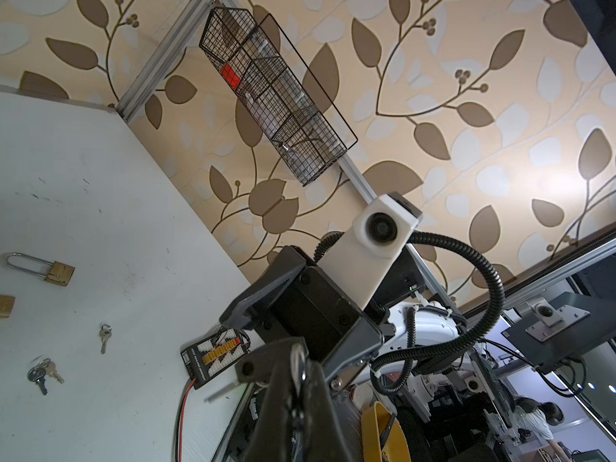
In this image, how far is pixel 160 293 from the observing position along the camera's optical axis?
48.9cm

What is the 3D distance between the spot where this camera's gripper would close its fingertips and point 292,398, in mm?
19

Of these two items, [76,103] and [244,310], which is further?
[76,103]

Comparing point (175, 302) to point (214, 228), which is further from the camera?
point (214, 228)

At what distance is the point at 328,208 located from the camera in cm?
72.7

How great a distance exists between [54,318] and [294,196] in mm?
541

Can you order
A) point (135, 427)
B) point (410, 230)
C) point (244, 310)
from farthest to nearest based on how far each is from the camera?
1. point (135, 427)
2. point (410, 230)
3. point (244, 310)

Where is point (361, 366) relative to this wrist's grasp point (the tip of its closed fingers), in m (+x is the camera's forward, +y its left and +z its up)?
(0.102, -0.044, -0.045)

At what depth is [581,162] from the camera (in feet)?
1.980

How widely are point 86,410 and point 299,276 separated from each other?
1.136 ft

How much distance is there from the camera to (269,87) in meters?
0.600

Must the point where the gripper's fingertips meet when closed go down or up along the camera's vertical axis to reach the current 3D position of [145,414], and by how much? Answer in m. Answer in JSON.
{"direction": "down", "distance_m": 0.196}

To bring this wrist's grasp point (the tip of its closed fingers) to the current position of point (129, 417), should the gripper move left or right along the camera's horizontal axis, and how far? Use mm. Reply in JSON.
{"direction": "left", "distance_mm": 242}

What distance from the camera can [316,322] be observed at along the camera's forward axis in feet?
0.636

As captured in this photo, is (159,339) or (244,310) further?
(159,339)

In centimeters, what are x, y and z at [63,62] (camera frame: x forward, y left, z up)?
(53.0, 52.2, 33.5)

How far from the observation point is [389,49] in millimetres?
611

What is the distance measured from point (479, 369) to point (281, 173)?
682 mm

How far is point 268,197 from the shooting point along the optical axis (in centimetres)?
74.9

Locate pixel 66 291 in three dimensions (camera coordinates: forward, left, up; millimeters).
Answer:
(367, 357, -83)

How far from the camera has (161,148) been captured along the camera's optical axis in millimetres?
766

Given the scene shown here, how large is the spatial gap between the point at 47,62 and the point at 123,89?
0.190 meters

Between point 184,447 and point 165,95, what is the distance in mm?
789

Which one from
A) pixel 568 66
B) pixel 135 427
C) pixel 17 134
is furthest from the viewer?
pixel 568 66

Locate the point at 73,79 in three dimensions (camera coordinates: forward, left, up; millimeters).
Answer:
(573, 540, 326)

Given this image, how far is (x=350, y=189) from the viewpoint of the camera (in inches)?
27.70

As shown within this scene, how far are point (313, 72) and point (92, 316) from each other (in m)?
0.654
